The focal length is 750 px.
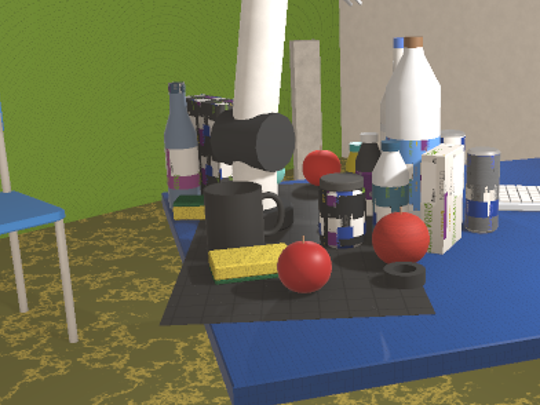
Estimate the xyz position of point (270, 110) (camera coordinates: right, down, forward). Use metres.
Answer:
(0.002, -0.149, 1.232)

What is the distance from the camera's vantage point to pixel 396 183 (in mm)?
1131

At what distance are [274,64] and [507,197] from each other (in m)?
0.49

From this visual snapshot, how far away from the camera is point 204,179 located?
4.718 ft

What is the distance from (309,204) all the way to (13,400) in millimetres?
1298

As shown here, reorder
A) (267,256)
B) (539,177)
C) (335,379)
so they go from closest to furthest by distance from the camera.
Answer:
(335,379)
(267,256)
(539,177)

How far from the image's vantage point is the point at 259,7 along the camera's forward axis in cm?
120.3

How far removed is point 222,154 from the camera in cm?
126.0

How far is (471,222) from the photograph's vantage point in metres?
1.20

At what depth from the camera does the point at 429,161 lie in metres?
1.09

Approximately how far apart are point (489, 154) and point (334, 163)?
409 mm

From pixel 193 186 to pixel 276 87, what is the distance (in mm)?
277

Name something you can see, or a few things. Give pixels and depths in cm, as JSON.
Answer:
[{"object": "jar", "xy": [342, 210], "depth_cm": 113.7}, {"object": "can", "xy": [482, 189], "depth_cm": 117.7}, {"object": "mug", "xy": [237, 215], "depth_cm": 109.9}]

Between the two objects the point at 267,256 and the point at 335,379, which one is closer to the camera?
the point at 335,379

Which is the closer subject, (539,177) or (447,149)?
(447,149)

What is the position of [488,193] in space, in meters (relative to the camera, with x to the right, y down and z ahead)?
(0.347, -0.015, 1.178)

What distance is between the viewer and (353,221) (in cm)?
114.4

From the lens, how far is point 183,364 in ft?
7.87
